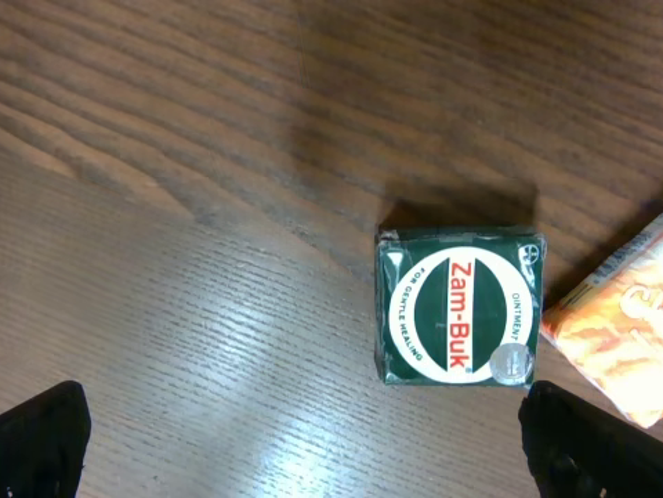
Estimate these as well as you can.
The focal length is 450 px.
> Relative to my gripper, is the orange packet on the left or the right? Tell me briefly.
From what I can see, right.
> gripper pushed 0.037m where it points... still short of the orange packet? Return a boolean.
true
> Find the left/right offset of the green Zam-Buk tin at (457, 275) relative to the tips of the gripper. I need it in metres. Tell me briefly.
Should be 0.061m right.
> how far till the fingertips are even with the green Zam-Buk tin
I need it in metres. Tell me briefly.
0.079m more.
